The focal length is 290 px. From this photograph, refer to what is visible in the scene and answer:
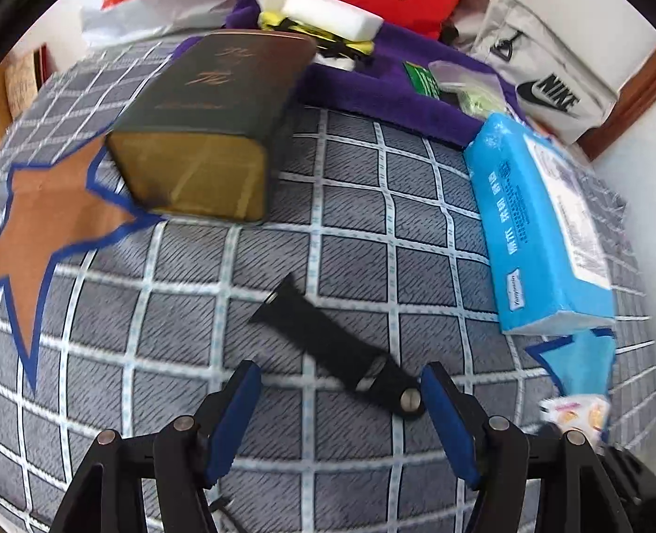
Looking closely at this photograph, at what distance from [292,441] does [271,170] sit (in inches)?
4.57

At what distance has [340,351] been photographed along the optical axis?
0.425ft

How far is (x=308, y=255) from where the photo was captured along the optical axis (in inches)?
5.79

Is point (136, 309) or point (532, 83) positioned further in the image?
point (532, 83)

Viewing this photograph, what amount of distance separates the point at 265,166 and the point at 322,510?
15.2 centimetres

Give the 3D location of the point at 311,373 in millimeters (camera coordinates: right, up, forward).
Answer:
(-8, -48, 122)

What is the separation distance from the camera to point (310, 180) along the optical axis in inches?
6.64

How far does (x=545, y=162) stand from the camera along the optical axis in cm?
15.4

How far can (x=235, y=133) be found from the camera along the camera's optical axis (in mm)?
93

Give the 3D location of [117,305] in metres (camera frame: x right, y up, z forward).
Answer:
(-0.104, -0.016, 0.113)

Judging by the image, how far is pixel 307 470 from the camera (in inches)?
4.07

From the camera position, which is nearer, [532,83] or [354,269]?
[354,269]

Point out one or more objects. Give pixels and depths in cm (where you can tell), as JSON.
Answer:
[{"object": "dark green tin", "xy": [215, 121], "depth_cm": 9.3}, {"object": "black strap", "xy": [327, 337], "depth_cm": 13.1}, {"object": "orange felt star", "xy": [42, 220]}, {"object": "grey checked bedsheet", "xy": [346, 210], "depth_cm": 16.4}, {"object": "purple towel", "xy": [393, 93], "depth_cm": 18.2}]

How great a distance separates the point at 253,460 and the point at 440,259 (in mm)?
149

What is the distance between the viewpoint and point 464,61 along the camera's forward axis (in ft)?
0.94

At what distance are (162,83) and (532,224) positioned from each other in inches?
8.20

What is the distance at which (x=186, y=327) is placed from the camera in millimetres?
119

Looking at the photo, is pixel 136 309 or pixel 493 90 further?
pixel 493 90
